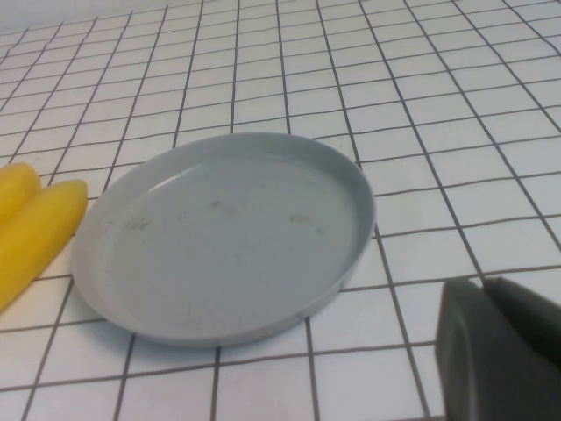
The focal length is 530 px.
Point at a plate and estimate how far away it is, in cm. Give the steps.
Pixel: (230, 236)
Edges: (74, 278), (373, 203)
Size in the image = √((373 - 74)² + (278 - 203)²) = 308 px
True size ≈ 19.0 cm
Depth = focal length · true size / size in the image = 530 · 19.0 / 308 = 32.7 cm
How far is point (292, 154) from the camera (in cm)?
40.9
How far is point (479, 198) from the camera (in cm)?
35.4
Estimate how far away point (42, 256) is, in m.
0.338
